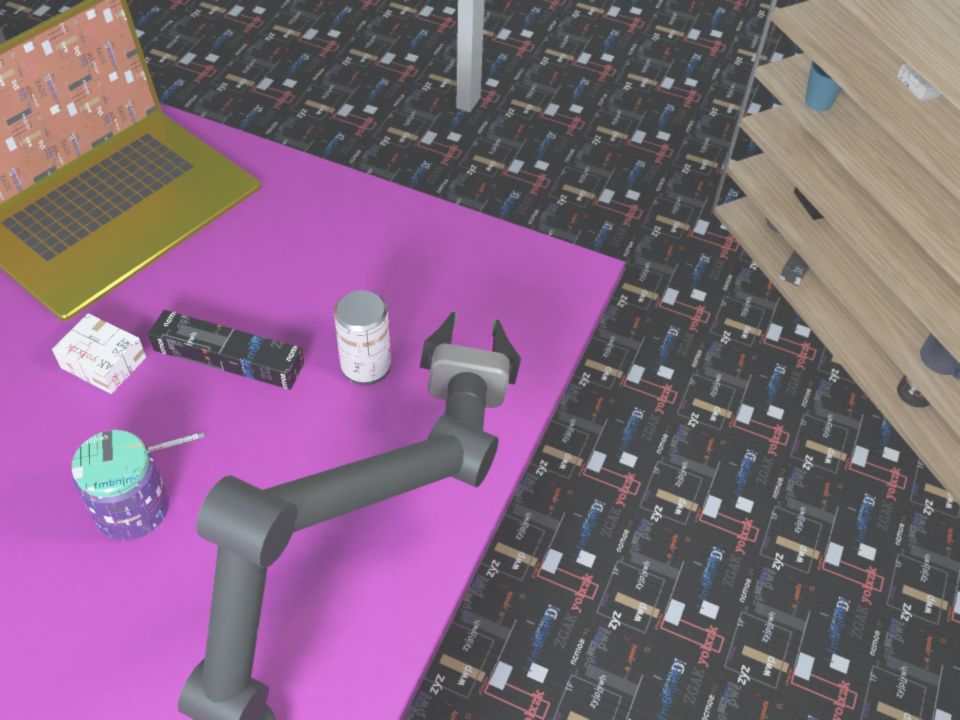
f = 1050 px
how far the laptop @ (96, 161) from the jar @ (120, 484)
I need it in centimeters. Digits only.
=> 66
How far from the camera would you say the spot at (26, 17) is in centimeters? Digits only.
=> 281
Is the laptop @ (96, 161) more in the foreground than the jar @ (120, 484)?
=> no
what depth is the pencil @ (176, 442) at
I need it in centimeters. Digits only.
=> 130
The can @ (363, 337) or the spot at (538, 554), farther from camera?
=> spot at (538, 554)
